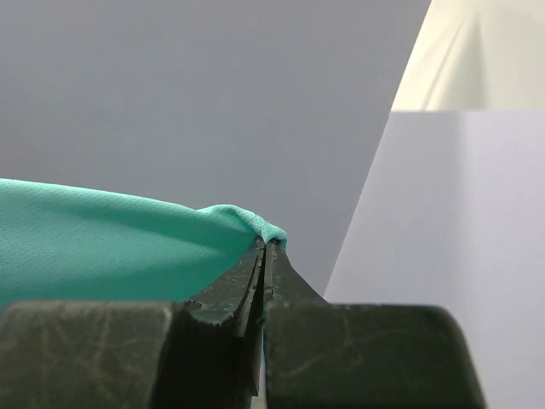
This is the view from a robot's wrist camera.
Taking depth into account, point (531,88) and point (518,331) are 398 mm apart.
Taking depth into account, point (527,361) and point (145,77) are 859 mm apart.
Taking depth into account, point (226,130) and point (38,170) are 468 mm apart.
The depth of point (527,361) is 370 mm.
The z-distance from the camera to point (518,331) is 393 mm.
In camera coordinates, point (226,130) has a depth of 822 mm.
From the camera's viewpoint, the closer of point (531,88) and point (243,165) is point (531,88).
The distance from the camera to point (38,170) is 809 mm.
